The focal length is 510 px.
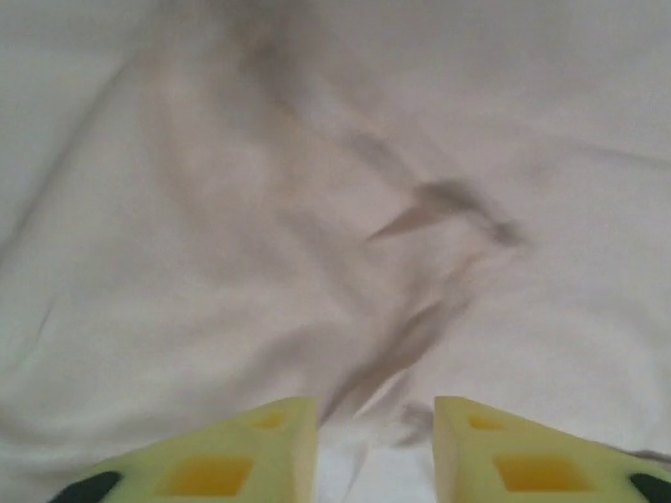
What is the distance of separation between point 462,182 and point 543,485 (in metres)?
0.107

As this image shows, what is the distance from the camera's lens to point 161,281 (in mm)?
182

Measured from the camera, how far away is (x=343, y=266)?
17.6 centimetres

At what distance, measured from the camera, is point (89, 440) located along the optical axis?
215 millimetres

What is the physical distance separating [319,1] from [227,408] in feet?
0.497

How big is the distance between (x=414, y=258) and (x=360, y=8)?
3.19 inches

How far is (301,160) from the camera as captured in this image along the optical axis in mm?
162

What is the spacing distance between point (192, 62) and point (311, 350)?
0.349 feet

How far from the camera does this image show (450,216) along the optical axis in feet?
0.545

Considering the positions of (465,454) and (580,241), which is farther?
(580,241)

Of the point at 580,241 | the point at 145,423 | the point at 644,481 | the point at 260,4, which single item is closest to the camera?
the point at 644,481

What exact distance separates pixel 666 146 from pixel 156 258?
0.172 m

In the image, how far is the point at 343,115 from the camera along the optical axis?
0.509ft

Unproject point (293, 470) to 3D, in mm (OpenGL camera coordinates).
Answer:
(-6, -31, -74)

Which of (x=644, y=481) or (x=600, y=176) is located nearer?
(x=644, y=481)

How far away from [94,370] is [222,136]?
10.7 centimetres

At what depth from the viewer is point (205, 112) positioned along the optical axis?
0.517 feet

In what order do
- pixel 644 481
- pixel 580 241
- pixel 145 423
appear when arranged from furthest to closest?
pixel 145 423, pixel 580 241, pixel 644 481

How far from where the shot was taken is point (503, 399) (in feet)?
0.640

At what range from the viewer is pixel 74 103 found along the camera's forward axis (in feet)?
0.522

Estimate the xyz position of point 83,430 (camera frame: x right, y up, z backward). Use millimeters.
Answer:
(-102, -73, -213)

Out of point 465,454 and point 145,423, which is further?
point 145,423

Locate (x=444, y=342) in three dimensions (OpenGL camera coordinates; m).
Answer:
(0.040, -0.034, -0.186)
